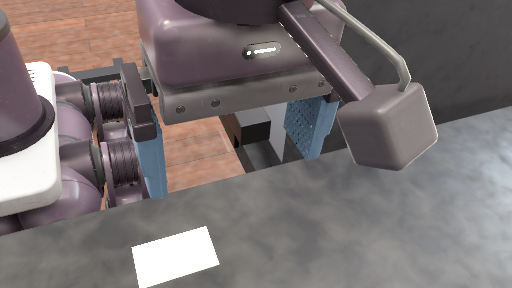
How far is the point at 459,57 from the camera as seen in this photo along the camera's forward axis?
64.4 cm

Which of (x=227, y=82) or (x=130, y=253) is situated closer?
(x=227, y=82)

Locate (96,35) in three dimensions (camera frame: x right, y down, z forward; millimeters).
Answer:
(-863, -587, 2218)

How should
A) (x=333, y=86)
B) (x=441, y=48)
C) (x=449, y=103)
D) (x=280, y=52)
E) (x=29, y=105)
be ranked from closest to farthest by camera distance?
(x=333, y=86), (x=280, y=52), (x=441, y=48), (x=449, y=103), (x=29, y=105)

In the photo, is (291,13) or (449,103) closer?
(291,13)

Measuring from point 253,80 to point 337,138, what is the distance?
0.488 metres

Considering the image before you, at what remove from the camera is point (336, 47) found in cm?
15.9

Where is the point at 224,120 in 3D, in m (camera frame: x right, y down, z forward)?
(-0.077, -0.057, 1.002)

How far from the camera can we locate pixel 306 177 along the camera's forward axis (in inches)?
22.48

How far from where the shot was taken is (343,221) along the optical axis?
521 mm

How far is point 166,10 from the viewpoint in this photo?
0.573 feet

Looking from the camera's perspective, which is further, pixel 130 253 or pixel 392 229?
pixel 392 229

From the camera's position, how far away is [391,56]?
0.133 metres

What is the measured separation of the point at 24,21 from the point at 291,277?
240.9cm

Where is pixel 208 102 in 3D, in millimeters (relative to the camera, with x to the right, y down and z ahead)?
(-23, -20, 201)

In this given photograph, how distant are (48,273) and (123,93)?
329 mm

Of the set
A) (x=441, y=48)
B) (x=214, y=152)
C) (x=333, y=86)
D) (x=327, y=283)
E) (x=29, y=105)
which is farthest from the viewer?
(x=214, y=152)

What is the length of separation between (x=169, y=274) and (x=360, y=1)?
39.3 centimetres

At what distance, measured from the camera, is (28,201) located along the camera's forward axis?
2.353ft

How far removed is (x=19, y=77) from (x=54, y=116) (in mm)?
124

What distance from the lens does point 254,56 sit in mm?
191

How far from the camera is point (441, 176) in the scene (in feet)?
1.918

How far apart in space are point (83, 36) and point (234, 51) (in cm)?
228.1
